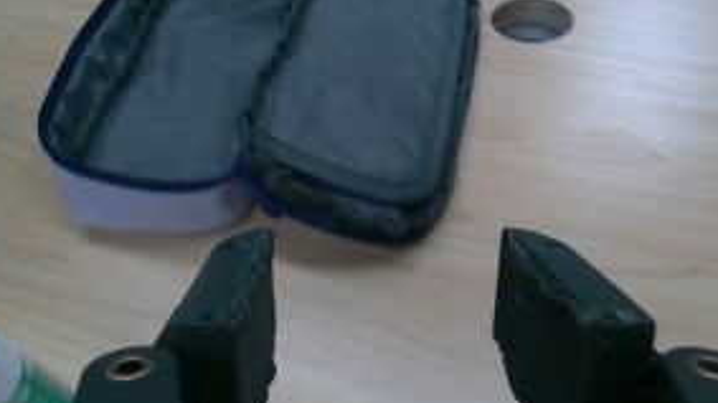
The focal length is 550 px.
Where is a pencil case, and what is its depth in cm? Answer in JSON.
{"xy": [265, 74], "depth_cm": 26.8}
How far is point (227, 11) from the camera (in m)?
0.363
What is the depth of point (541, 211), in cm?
25.7
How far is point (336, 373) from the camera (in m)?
0.222
